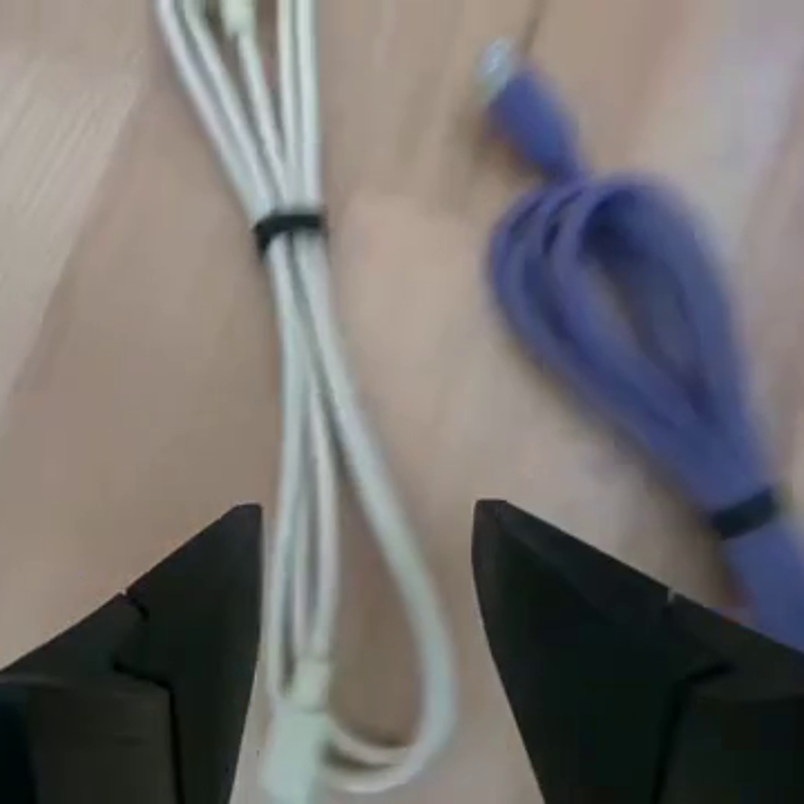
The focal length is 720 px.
Query: Which way is the connector located at (300,735) from the fingertips, left or right, and how far in inches?
Result: 0.4 inches left
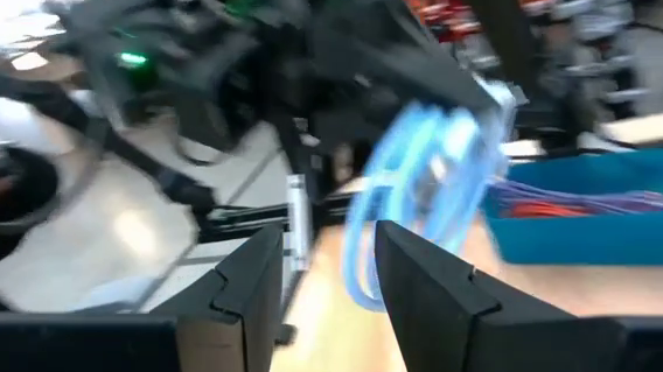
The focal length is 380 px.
Query: Which way is the blue bin located at (614,239) from the fingertips, left or right, and how far in inches?
Result: 12.1 inches right
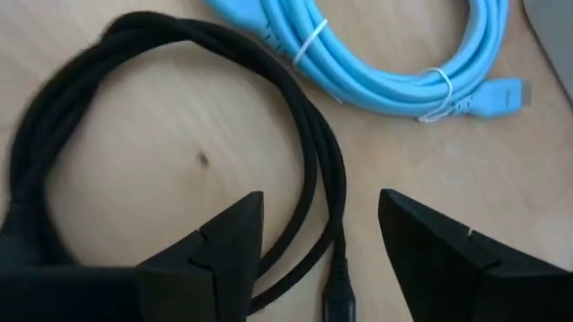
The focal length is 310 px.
Query: Which way is the connector located at (501,96) from the fingertips, left or right, and how far in inches?
Result: 3.9 inches right
